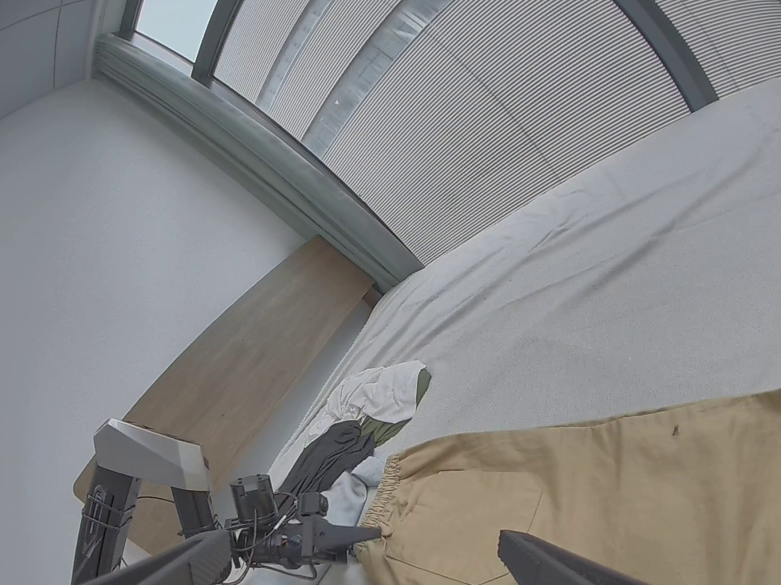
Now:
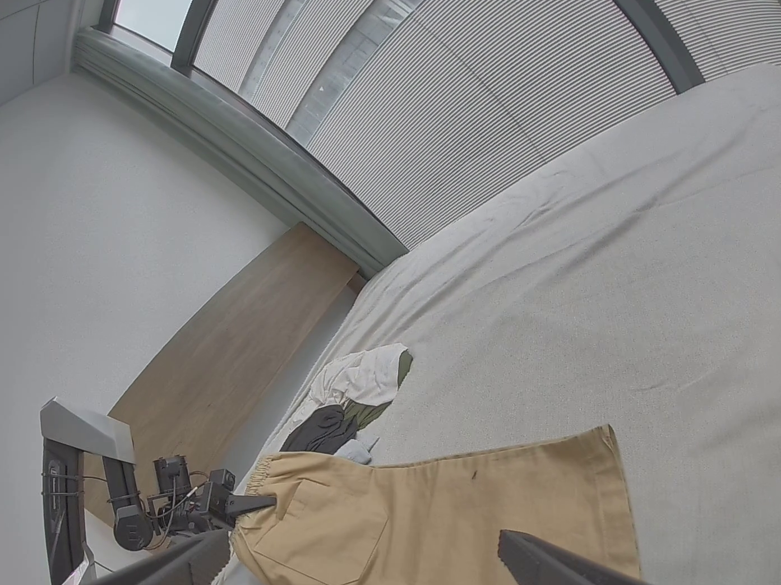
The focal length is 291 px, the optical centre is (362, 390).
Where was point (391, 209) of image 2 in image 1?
[407, 225]
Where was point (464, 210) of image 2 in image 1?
[480, 227]
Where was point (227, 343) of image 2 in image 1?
[243, 354]
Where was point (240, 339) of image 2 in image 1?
[255, 350]
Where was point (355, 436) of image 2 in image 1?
[373, 453]
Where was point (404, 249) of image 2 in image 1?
[419, 265]
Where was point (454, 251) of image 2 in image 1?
[472, 269]
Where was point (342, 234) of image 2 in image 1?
[359, 248]
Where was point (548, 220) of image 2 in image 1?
[567, 241]
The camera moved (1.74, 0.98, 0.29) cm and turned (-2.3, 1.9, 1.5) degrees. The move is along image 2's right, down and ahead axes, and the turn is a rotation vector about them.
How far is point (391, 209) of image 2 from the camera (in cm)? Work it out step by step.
Match in image 1: (407, 225)
Lens distortion: too large to triangulate
Depth ≈ 122.3 cm
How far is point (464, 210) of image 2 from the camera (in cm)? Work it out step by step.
Match in image 1: (480, 227)
Lens distortion: too large to triangulate
Depth ≈ 107.3 cm
